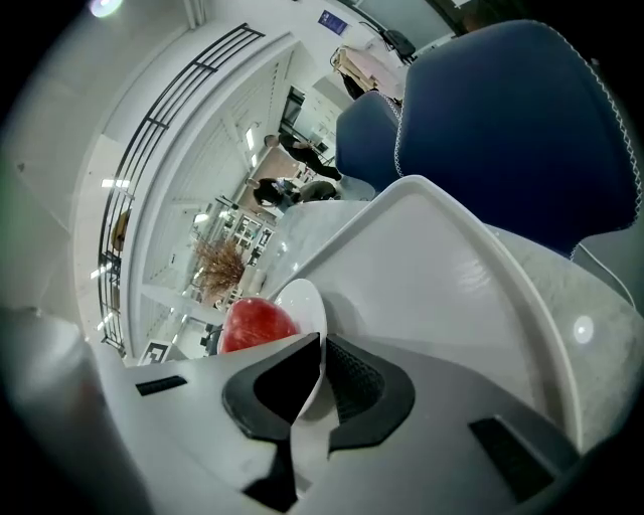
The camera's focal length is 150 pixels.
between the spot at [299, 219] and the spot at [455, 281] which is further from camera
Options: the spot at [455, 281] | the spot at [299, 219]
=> the spot at [299, 219]
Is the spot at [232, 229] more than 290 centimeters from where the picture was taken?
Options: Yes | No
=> No
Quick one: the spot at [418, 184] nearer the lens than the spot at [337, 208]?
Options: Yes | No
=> Yes
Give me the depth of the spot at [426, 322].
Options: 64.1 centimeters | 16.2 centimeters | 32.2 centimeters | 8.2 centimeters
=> 8.2 centimeters
